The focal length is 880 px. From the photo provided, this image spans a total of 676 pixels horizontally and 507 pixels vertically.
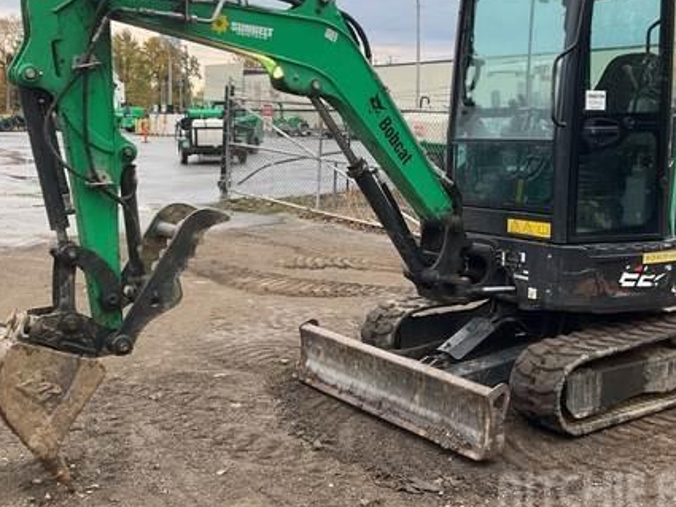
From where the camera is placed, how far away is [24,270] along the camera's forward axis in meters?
10.4

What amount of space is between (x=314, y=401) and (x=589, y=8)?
9.84 feet

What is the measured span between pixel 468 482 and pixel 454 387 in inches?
20.5

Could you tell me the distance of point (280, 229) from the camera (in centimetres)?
1401

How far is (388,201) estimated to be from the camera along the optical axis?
539cm

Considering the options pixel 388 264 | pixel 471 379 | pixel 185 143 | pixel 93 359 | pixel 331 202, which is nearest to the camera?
pixel 93 359

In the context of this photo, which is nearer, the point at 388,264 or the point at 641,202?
the point at 641,202

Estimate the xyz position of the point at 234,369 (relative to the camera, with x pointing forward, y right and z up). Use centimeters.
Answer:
(657, -76, -85)

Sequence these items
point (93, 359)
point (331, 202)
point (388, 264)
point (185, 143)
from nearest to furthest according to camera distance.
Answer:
point (93, 359) → point (388, 264) → point (331, 202) → point (185, 143)

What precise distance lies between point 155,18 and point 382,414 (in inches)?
104

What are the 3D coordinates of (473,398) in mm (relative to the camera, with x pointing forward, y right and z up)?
(4740, 727, -776)

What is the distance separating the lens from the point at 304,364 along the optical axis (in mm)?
6104

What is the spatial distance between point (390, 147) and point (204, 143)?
79.8ft

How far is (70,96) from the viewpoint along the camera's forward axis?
4.14 m

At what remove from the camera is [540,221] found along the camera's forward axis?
210 inches

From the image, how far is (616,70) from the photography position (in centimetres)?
523

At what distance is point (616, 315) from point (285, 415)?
227cm

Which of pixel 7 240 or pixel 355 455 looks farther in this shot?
pixel 7 240

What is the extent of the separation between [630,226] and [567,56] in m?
1.20

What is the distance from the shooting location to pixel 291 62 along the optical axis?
4600mm

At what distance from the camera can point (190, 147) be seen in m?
28.8

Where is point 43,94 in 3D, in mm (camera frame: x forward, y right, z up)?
(4134, -1374, 745)
